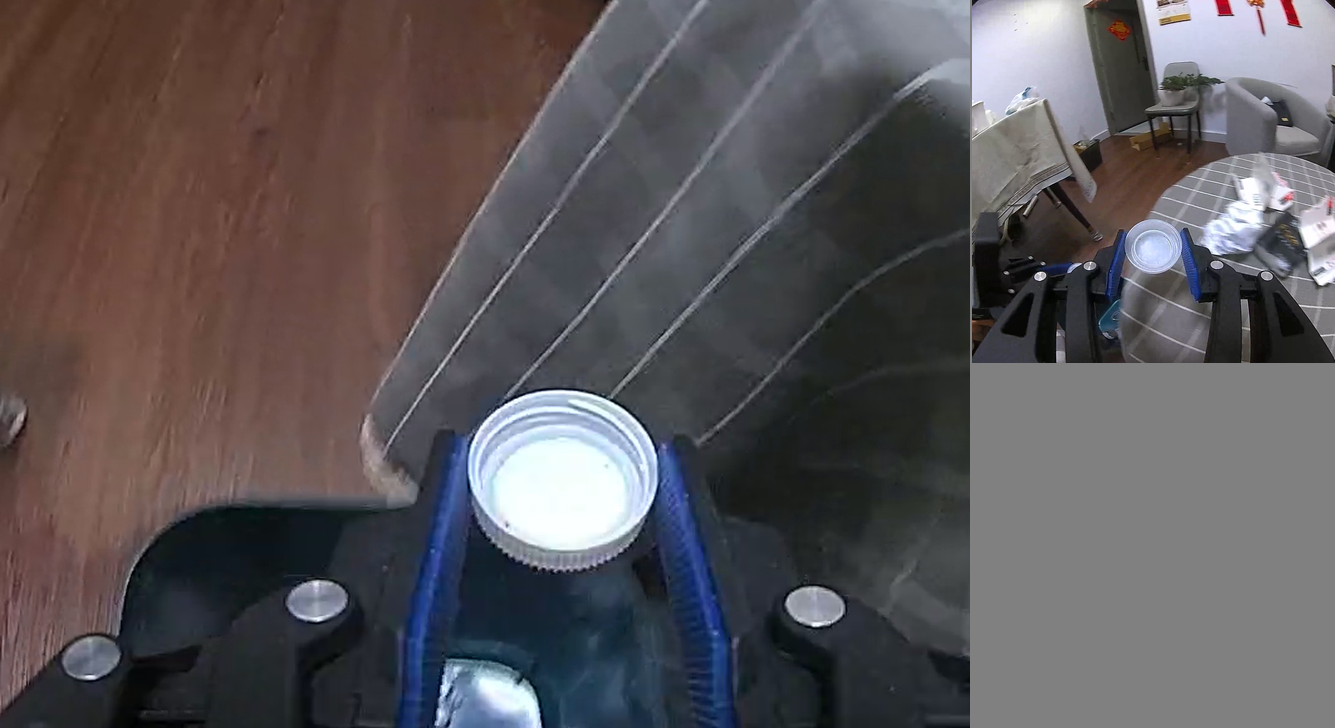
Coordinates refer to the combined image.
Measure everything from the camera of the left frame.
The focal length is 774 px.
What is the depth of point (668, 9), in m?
0.213
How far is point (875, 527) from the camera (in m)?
0.209
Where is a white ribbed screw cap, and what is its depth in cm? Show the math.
Position in the image: (561, 478)
Endpoints: (564, 390), (564, 571)
Span in the image = 571 - 390 = 181 px
True span: about 3.0 cm
Distance = focal length * true span / span in the image = 774 * 3.0 / 181 = 12.8 cm
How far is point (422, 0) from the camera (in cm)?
105.6
